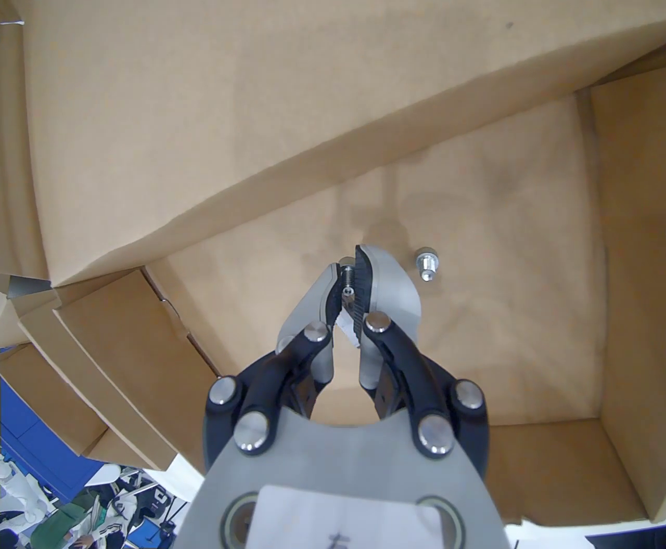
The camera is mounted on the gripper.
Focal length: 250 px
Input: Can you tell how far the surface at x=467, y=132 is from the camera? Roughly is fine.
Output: about 112 mm
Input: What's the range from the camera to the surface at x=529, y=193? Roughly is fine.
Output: about 114 mm
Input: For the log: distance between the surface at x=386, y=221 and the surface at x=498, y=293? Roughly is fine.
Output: about 73 mm
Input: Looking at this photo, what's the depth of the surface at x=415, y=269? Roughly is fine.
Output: about 143 mm
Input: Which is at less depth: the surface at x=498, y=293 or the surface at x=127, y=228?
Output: the surface at x=127, y=228
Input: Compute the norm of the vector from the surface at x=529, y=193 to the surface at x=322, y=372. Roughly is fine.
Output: about 121 mm
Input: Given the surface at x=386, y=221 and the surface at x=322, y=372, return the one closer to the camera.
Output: the surface at x=322, y=372
